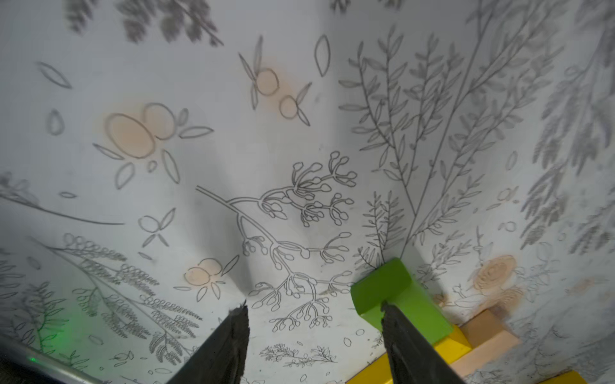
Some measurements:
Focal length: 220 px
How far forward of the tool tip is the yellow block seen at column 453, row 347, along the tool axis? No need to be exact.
19 mm

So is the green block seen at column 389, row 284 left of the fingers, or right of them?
right

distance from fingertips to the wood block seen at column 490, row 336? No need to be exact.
131 mm

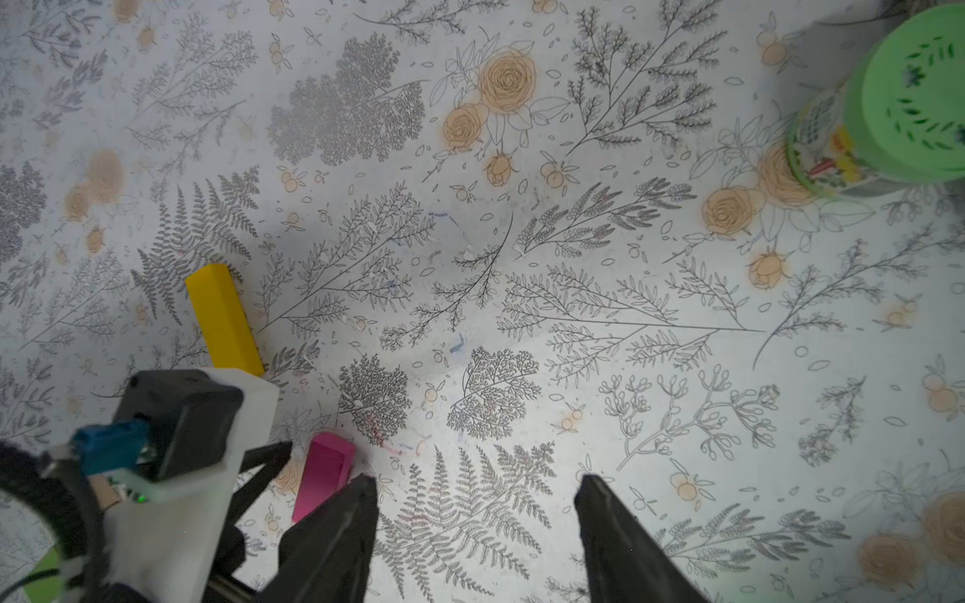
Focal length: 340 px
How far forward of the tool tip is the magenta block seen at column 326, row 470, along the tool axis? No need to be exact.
108 mm

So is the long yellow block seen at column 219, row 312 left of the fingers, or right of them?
left

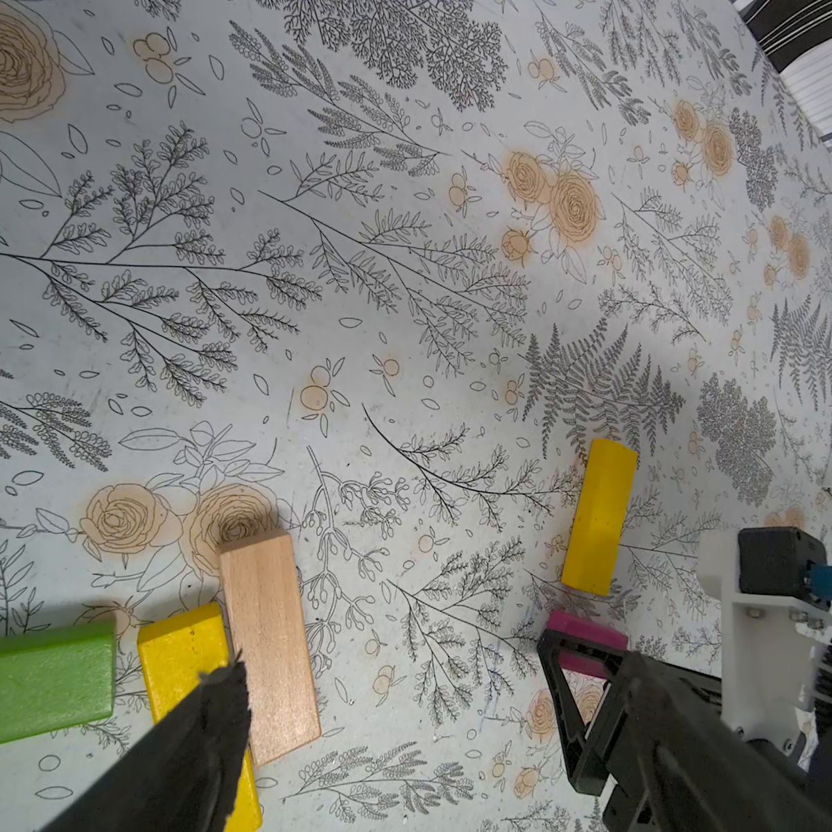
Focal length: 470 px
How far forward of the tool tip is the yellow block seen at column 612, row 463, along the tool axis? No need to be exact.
194 mm

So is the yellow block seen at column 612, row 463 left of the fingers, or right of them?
right

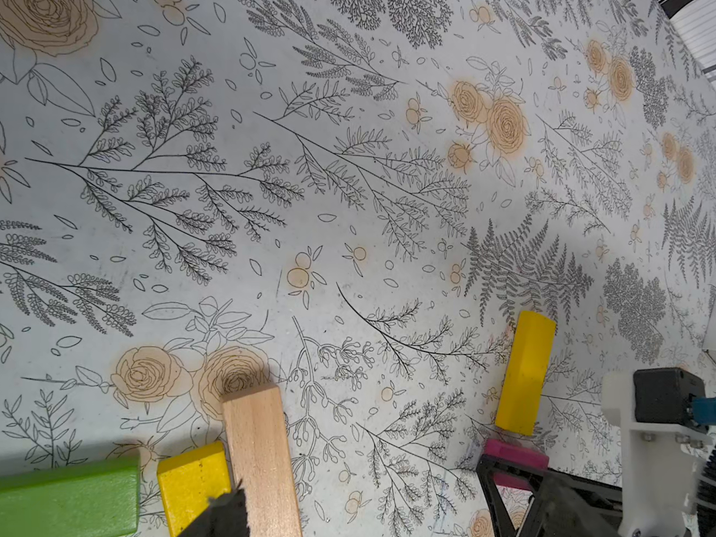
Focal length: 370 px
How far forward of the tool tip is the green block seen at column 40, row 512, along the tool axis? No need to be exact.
39 mm

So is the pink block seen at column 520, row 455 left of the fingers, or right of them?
right

